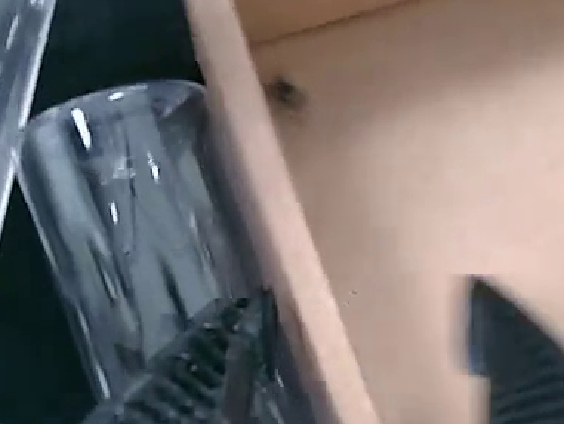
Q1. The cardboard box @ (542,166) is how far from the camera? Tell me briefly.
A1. Roughly 19.8 centimetres.

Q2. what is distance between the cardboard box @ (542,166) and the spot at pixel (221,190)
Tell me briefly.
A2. 9.9 centimetres or so.

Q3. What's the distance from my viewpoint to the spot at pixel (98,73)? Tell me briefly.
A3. The camera is 17.8 centimetres from the spot at pixel (98,73).

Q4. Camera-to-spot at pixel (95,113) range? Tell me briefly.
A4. Maybe 16.6 centimetres.

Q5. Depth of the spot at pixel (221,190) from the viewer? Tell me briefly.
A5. It's 16.8 centimetres away.

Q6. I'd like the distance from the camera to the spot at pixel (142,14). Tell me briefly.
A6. Roughly 18.2 centimetres.

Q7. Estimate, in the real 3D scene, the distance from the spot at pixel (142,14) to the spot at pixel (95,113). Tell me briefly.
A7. Roughly 3.3 centimetres in a straight line.

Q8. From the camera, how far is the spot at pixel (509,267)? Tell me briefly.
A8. Its depth is about 19.3 centimetres.

